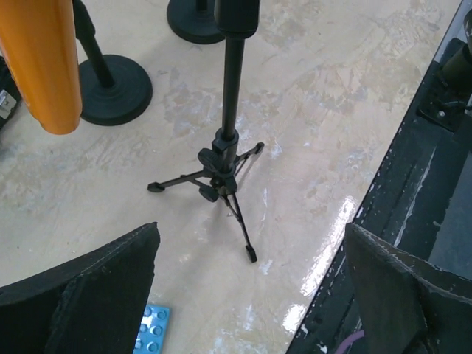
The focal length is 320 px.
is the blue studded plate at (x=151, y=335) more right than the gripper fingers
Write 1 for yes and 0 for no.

0

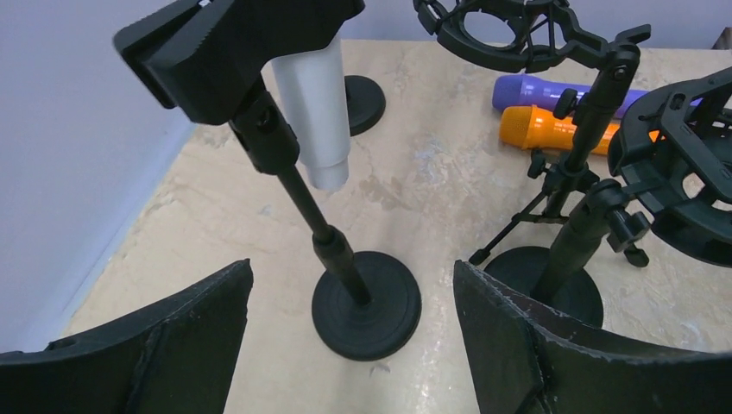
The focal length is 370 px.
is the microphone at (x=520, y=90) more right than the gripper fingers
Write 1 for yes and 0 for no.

1

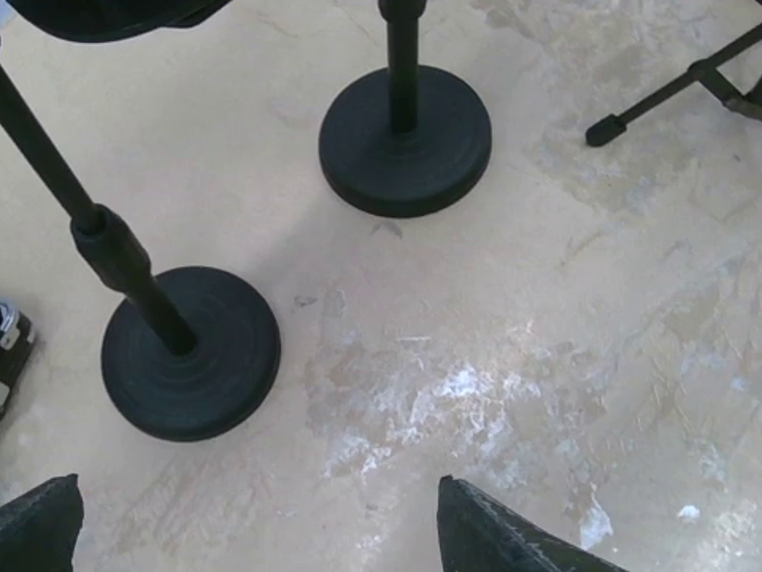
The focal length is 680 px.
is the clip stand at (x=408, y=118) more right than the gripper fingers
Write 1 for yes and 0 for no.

1

